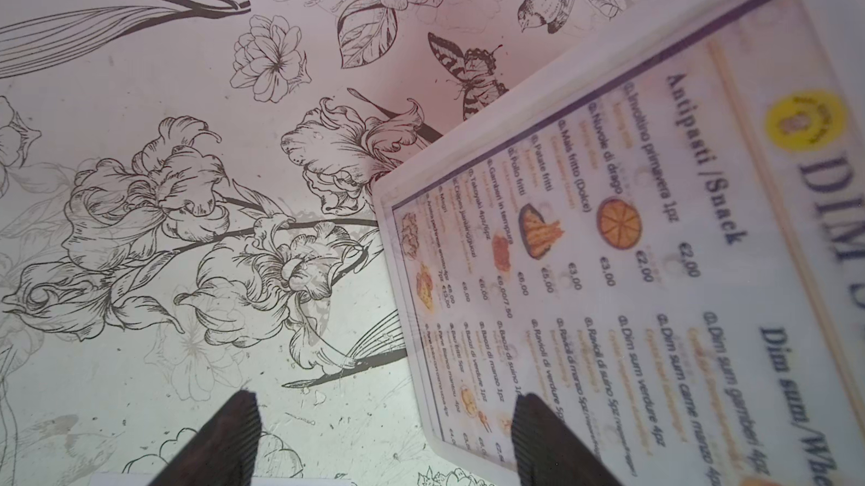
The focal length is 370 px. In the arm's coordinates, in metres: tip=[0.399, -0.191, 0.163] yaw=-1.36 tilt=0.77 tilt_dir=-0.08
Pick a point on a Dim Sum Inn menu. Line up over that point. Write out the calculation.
Dim Sum Inn menu: pixel (656, 265)
Spot straight below the gripper: (326, 352)
Error right in the image ≈ 0.085 m
Error up in the image ≈ 0.036 m
Image right, in the arm's axes = (cos(yaw), sin(yaw)) = (cos(-1.36), sin(-1.36)) = (0.209, -0.978)
Image up, in the arm's axes = (-sin(yaw), cos(yaw)) = (0.978, 0.209)
Move = error right × image right + error up × image up = 0.085 × (0.209, -0.978) + 0.036 × (0.978, 0.209) = (0.053, -0.076) m
Goal = tip + move = (0.399, -0.191) + (0.053, -0.076) = (0.452, -0.267) m
Distance to move = √(0.053² + (-0.076)²) = 0.093 m
Lined up already (within 0.02 m)? 0.093 ≥ 0.02, so no
